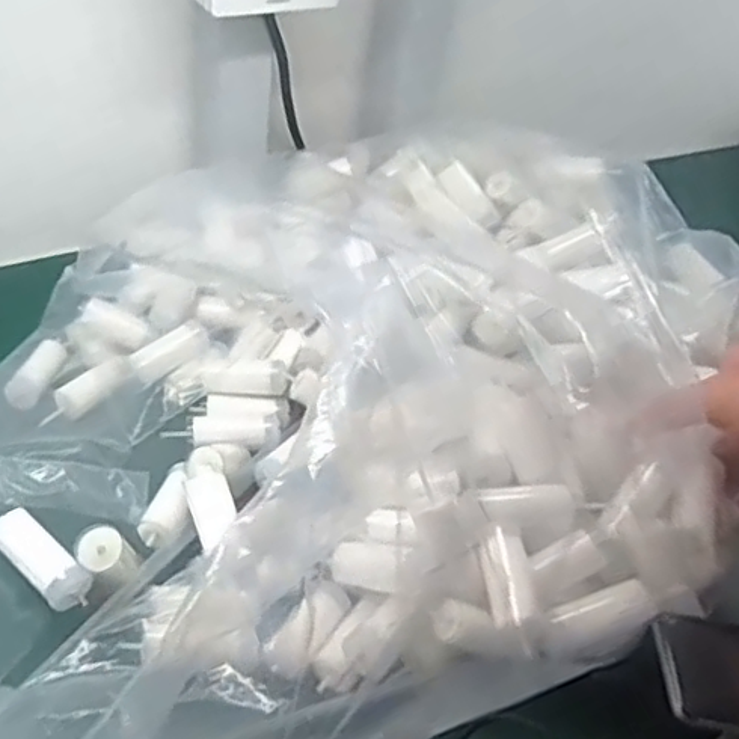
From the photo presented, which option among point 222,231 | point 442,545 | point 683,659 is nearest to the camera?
point 442,545

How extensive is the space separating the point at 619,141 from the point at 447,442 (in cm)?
72.0

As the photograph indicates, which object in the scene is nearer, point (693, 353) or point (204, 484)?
point (204, 484)

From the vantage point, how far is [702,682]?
0.443 meters

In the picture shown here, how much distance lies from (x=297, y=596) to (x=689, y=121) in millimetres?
832

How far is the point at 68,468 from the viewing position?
42.0 cm

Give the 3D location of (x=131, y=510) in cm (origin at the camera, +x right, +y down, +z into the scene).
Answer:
(-12.0, 7.0, 43.3)

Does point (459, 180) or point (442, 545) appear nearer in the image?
point (442, 545)

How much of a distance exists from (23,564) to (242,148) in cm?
35.1

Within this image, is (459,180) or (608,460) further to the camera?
(459,180)

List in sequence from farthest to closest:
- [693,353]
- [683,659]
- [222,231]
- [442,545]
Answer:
[222,231] > [693,353] > [683,659] > [442,545]

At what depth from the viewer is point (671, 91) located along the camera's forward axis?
102.8 centimetres

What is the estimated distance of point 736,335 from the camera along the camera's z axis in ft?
1.751

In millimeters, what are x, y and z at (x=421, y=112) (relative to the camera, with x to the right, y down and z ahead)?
(39, -211, 743)

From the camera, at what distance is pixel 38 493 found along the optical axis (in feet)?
1.326

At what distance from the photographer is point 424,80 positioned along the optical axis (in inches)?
28.60

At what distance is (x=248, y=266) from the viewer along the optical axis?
559 millimetres

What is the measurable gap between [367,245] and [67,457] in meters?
0.234

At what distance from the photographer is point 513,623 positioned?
390mm

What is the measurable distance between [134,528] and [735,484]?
297mm

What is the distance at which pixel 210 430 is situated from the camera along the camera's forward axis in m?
0.498

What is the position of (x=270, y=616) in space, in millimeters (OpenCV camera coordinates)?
(-46, 111, 400)
